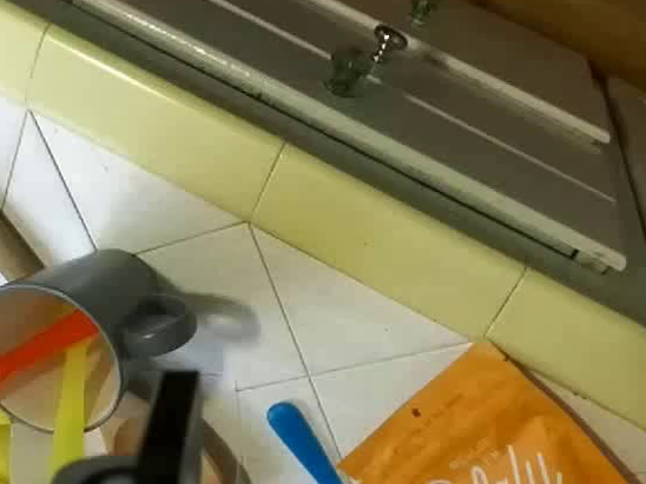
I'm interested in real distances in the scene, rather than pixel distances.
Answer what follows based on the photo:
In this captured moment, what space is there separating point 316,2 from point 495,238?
41.3cm

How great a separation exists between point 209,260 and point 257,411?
0.111 meters

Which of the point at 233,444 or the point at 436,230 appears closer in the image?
the point at 436,230

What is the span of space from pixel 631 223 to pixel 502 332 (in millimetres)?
256

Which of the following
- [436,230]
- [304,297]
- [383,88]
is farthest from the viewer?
[383,88]

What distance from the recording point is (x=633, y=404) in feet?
1.633

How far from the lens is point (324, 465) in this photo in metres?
0.559

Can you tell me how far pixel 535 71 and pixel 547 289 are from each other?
0.601 meters

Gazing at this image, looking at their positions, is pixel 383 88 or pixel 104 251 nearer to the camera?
pixel 104 251

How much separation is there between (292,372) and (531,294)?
0.157 metres

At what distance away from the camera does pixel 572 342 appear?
49.4 centimetres

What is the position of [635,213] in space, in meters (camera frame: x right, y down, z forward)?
(0.255, -0.022, 0.731)

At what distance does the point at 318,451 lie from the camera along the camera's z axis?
0.558m

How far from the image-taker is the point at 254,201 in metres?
0.512

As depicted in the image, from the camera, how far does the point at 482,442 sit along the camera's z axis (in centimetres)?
51.9

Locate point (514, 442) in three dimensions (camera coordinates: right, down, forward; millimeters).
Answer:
(113, 119, 512)

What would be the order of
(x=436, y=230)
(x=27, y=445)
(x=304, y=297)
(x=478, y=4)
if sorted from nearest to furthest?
(x=436, y=230), (x=304, y=297), (x=27, y=445), (x=478, y=4)

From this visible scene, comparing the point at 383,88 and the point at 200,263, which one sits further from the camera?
the point at 383,88

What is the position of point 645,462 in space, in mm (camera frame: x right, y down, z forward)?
(188, 129, 509)

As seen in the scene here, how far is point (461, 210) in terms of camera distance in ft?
1.731

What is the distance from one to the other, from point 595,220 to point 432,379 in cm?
17.1

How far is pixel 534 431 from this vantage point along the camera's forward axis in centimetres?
50.7

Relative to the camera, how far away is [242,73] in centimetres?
54.8
